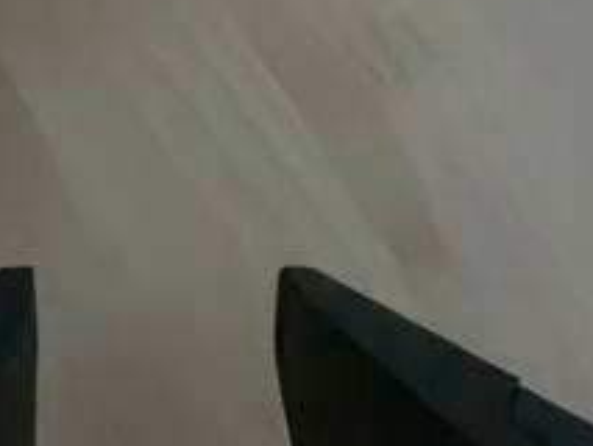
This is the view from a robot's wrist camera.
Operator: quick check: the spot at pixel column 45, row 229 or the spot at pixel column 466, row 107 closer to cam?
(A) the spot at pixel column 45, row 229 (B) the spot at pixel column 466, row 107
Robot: (A) the spot at pixel column 45, row 229
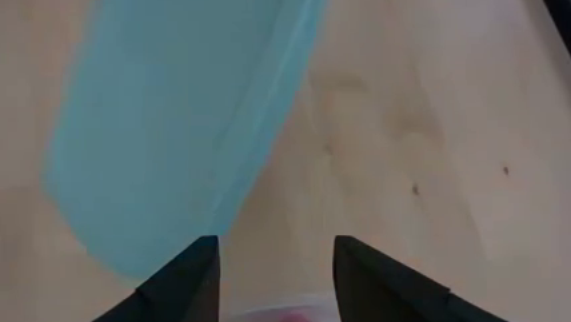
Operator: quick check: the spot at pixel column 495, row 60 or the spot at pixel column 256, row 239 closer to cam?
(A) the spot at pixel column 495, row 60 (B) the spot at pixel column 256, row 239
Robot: (B) the spot at pixel column 256, row 239
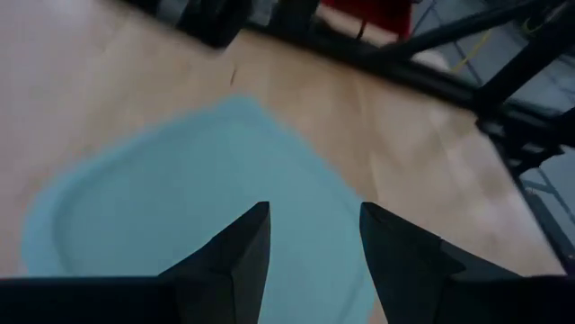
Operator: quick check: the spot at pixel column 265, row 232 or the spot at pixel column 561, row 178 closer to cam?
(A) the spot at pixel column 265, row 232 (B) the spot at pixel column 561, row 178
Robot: (A) the spot at pixel column 265, row 232
